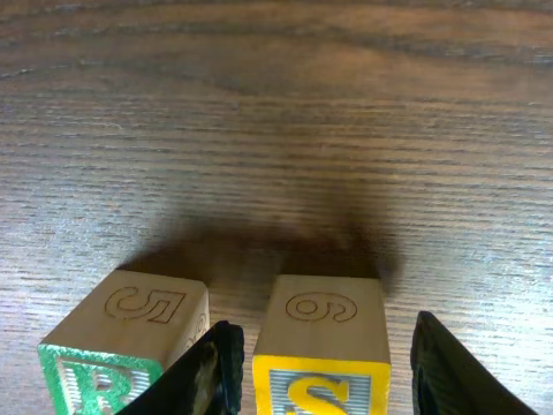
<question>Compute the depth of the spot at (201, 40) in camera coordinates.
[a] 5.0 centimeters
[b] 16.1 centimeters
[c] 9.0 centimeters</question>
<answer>c</answer>
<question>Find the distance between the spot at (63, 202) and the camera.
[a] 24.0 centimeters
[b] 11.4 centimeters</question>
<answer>b</answer>
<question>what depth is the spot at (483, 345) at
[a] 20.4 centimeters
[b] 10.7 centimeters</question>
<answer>b</answer>
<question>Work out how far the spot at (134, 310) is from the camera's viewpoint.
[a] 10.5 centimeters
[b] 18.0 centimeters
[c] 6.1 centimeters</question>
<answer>a</answer>
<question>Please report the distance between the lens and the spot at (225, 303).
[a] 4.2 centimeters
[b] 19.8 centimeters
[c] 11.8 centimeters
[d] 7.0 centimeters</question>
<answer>c</answer>
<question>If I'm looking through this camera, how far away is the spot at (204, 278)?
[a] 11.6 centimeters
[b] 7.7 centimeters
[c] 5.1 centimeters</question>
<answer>a</answer>
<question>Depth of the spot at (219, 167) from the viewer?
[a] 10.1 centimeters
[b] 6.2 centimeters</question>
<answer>a</answer>
